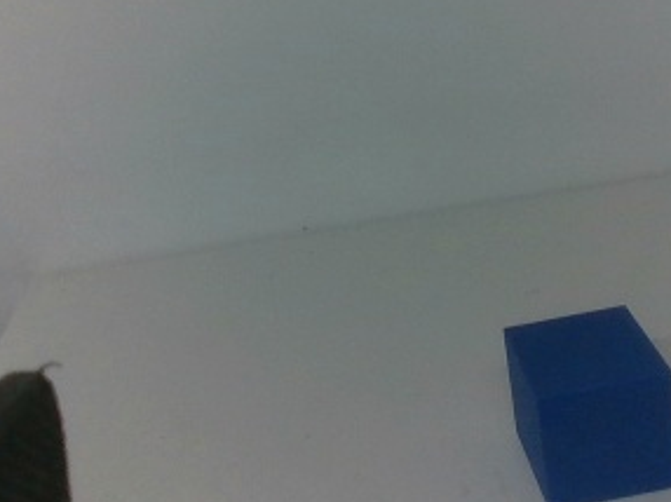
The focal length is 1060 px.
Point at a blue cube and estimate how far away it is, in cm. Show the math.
Location: (592, 376)
Opposite edges: (577, 314), (613, 498)
Span in pixels = sqrt((613 - 577)**2 + (498 - 314)**2) = 187 px
Physical span ~ 6.9 cm
Depth = focal length * physical span / span in pixels = 1060 * 6.9 / 187 = 39.1 cm
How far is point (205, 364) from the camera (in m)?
0.532
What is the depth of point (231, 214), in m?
0.650
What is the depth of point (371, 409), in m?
0.476
